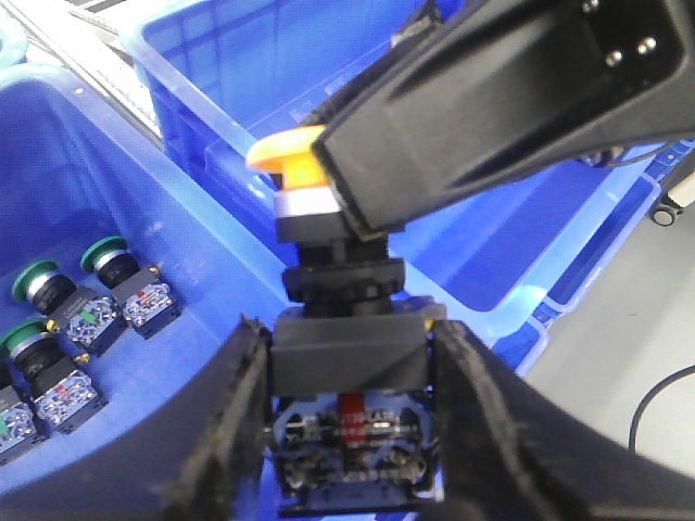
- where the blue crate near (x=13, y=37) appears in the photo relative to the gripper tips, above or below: above
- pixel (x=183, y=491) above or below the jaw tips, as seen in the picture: below
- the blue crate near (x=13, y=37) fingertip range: 34.9 centimeters
